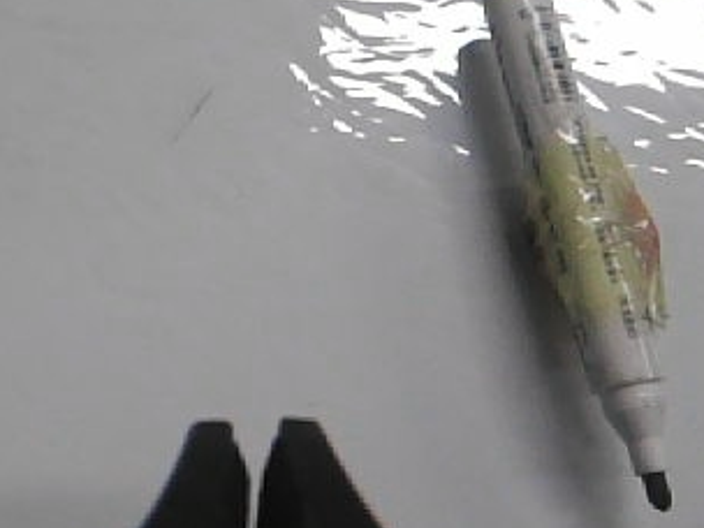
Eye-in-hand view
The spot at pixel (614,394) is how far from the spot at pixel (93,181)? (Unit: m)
0.132
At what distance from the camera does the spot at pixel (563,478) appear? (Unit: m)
0.269
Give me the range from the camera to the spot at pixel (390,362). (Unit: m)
0.273
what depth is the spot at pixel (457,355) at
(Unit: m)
0.275
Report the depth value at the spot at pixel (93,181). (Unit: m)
0.280
